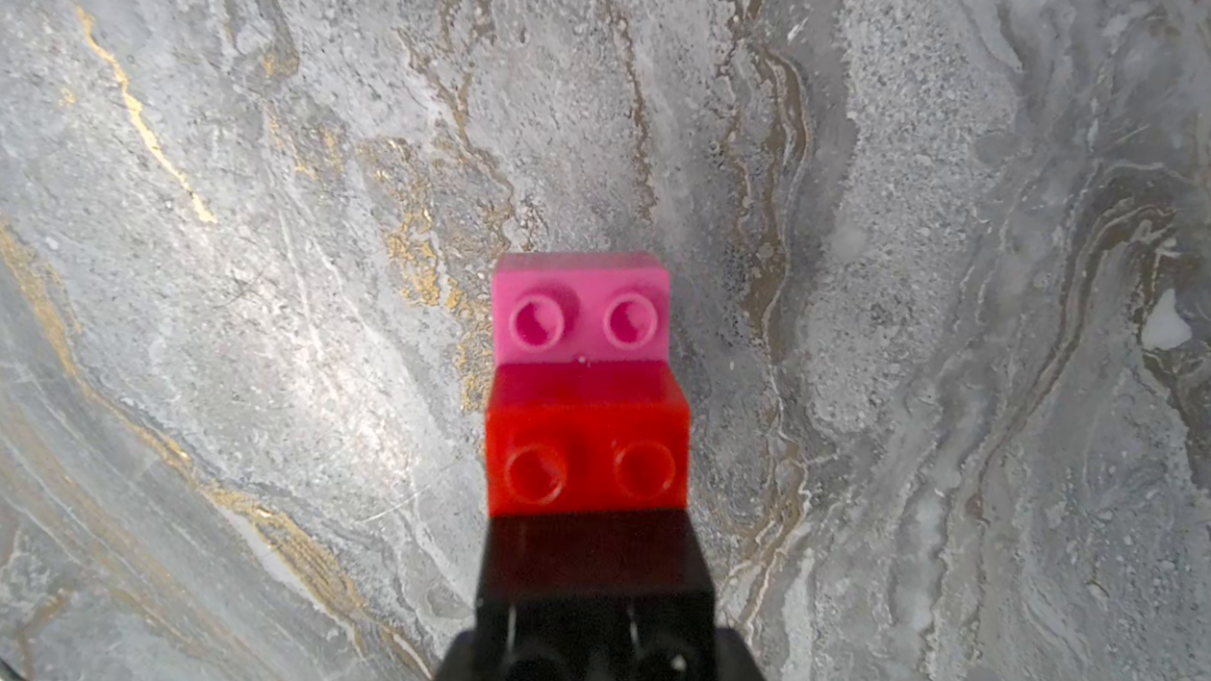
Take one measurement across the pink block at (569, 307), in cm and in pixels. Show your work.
Real span ≈ 2.9 cm
Edges: (492, 309), (668, 306)
Span in pixels = √((668 − 492)² + (309 − 306)²) = 176 px
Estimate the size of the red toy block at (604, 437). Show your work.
Real span ≈ 3.0 cm
Edges: (485, 439), (687, 436)
Span in pixels = √((687 − 485)² + (439 − 436)²) = 202 px
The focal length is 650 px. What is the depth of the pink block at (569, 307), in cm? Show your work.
Distance from the camera = focal length × real span / span in pixels = 650 × 2.9 / 176 = 10.7 cm
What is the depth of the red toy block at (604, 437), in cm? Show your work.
Distance from the camera = focal length × real span / span in pixels = 650 × 3.0 / 202 = 9.7 cm
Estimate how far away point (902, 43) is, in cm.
19.9
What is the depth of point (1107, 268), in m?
0.225
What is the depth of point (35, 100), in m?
0.175
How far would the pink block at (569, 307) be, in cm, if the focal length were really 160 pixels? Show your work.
Distance from the camera = focal length × real span / span in pixels = 160 × 2.9 / 176 = 2.6 cm
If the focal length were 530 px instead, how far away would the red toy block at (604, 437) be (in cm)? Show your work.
Distance from the camera = focal length × real span / span in pixels = 530 × 3.0 / 202 = 7.9 cm
